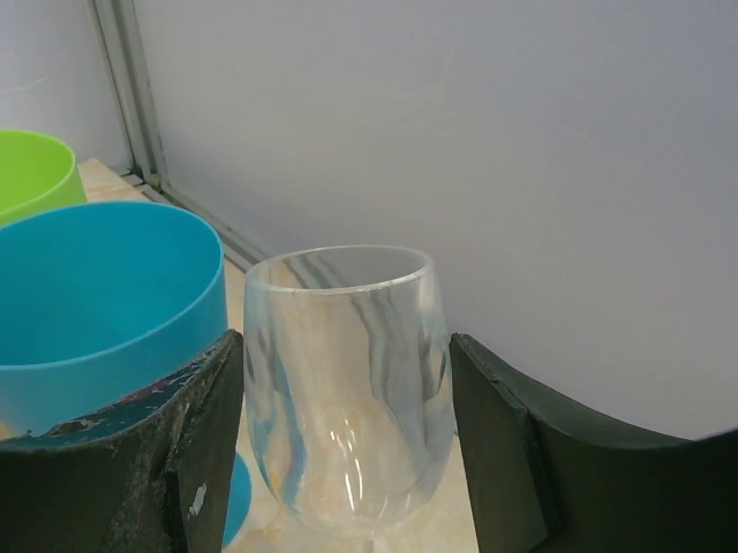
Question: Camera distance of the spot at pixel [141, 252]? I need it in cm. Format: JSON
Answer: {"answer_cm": 18.0}

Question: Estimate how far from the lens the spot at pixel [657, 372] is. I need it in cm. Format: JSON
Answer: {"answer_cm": 25.7}

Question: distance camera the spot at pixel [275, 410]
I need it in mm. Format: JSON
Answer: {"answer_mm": 123}

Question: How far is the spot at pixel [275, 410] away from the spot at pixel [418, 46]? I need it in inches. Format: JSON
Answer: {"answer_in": 9.1}

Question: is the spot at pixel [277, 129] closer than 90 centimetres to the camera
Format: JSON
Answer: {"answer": true}

